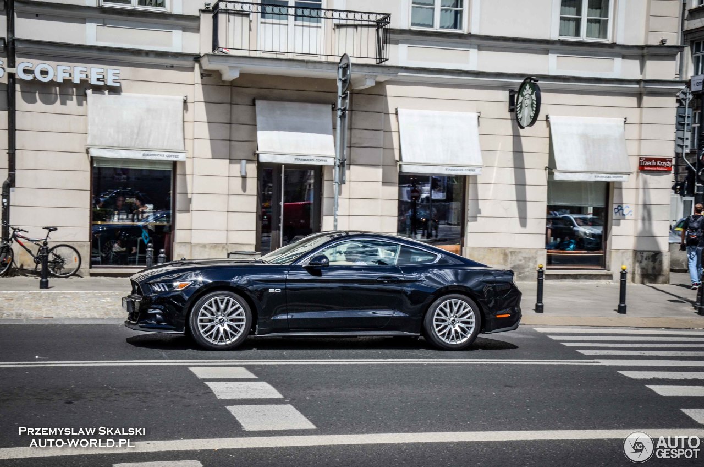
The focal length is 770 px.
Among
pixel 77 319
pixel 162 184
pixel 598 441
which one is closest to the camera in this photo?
pixel 598 441

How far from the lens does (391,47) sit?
18.0 metres

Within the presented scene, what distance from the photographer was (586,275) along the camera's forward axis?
64.1 ft

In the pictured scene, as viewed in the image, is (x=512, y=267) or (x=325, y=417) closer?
(x=325, y=417)

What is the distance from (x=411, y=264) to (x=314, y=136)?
8.17m

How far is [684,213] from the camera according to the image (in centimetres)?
4141

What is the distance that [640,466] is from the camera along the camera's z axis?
541 centimetres

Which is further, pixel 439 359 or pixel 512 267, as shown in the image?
pixel 512 267

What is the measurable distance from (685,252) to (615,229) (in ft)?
18.0

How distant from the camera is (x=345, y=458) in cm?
533

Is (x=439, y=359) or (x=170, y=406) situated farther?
(x=439, y=359)

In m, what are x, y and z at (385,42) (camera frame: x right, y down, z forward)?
(0.77, -4.32, 17.56)

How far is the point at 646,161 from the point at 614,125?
48.4 inches

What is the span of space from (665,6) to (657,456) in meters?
16.5

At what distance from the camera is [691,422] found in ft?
21.8

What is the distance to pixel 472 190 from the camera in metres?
18.7

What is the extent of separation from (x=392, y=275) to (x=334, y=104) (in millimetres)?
9092

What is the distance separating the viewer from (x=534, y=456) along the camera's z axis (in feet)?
18.2

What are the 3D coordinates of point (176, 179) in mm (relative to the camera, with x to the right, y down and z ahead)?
(-3874, -1186, 17125)

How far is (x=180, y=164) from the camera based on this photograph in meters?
17.1

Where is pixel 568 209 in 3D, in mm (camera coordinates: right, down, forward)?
(5490, -605, 19594)

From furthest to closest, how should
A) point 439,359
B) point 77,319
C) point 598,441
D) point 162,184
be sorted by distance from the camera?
1. point 162,184
2. point 77,319
3. point 439,359
4. point 598,441

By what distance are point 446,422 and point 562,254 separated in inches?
553
